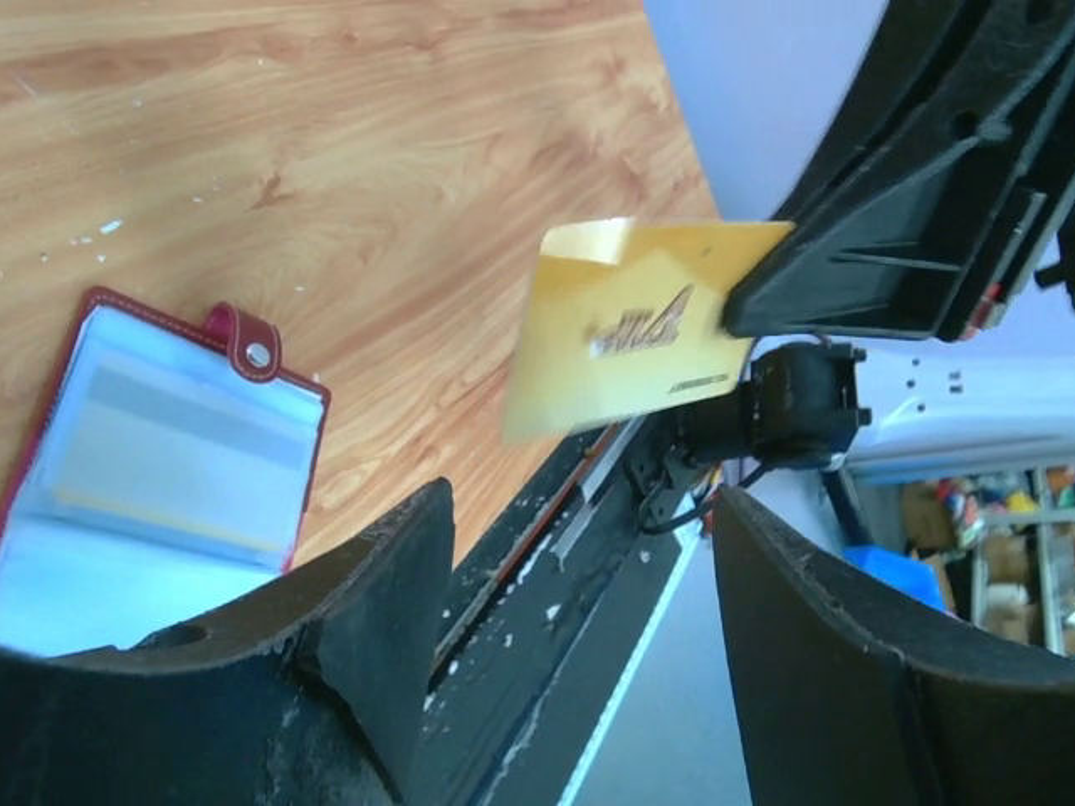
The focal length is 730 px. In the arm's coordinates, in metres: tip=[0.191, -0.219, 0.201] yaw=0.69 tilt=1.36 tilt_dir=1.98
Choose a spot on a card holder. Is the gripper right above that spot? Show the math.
Card holder: at (143, 528)
Going straight down, the gripper lands at: (163, 555)
Gap right in the image ≈ -0.009 m
Gap up in the image ≈ 0.008 m
Image right, in the arm's axes = (cos(yaw), sin(yaw)) = (cos(0.69), sin(0.69)) = (0.771, 0.637)
Image up, in the arm's axes = (-sin(yaw), cos(yaw)) = (-0.637, 0.771)
Move = gap right × image right + gap up × image up = -0.009 × (0.771, 0.637) + 0.008 × (-0.637, 0.771) = (-0.012, 0.000) m
New position = tip + move = (0.191, -0.219) + (-0.012, 0.000) = (0.179, -0.219) m
Length of the move = √((-0.012)² + 0.000²) = 0.012 m
Lined up (within 0.02 m)? 0.012 < 0.02, so yes
